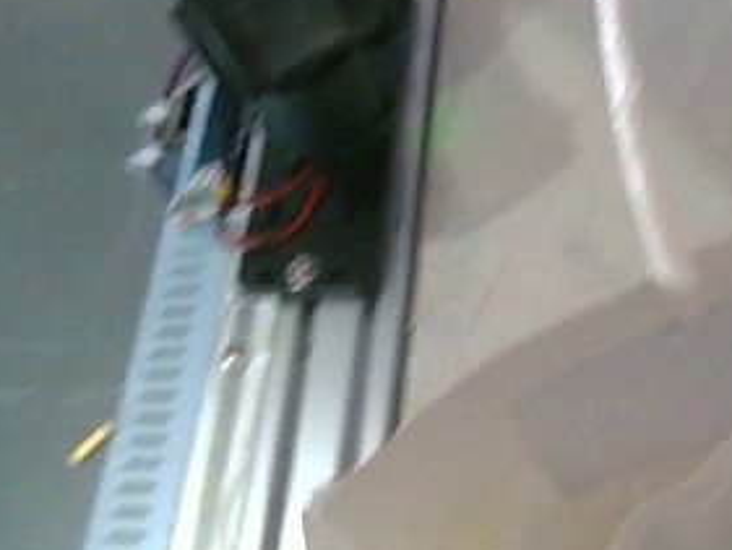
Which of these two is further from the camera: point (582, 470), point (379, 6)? point (379, 6)
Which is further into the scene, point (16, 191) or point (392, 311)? point (16, 191)
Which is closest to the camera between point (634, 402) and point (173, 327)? point (634, 402)
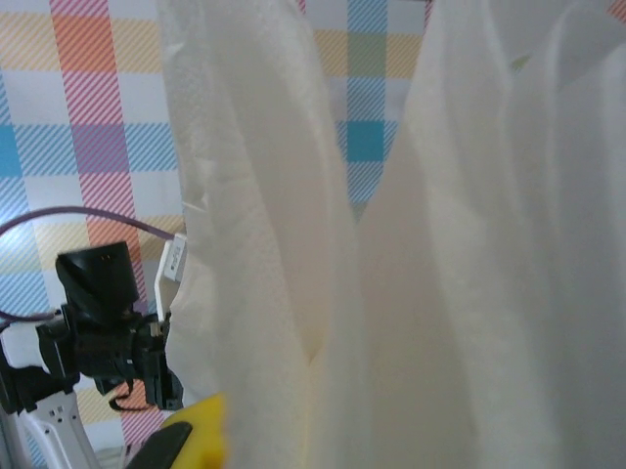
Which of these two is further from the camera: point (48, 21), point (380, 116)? point (380, 116)
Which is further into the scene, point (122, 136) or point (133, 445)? point (133, 445)
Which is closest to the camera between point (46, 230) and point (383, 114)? point (46, 230)
